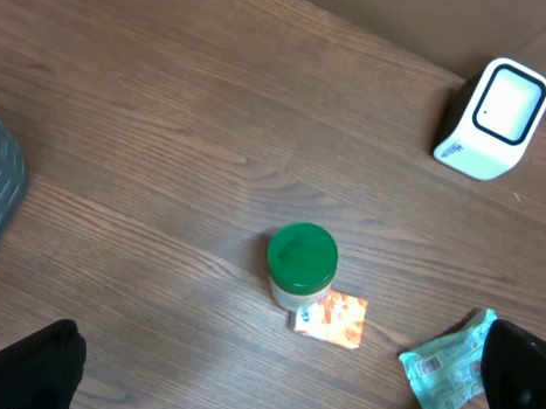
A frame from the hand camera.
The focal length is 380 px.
Which has the larger distance to the camera, the point at 518,359 or the point at 194,303?
A. the point at 518,359
B. the point at 194,303
B
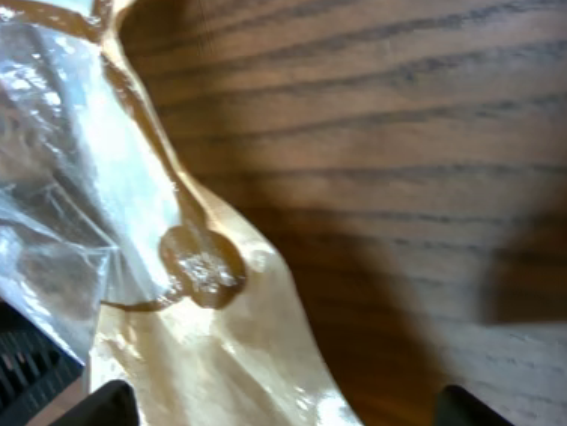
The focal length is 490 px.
Which has the larger distance to the camera, the point at 224,68 or the point at 504,112?
A. the point at 504,112
B. the point at 224,68
B
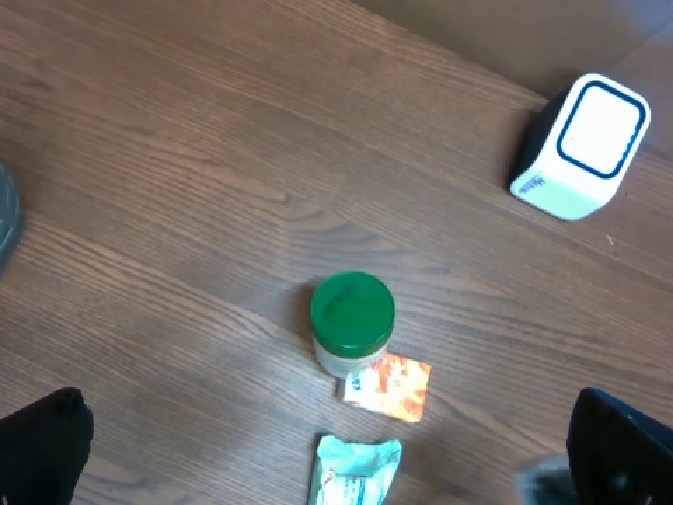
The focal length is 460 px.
Which has the larger distance to the camera, the point at 354,25 or the point at 254,375?
A. the point at 254,375
B. the point at 354,25
B
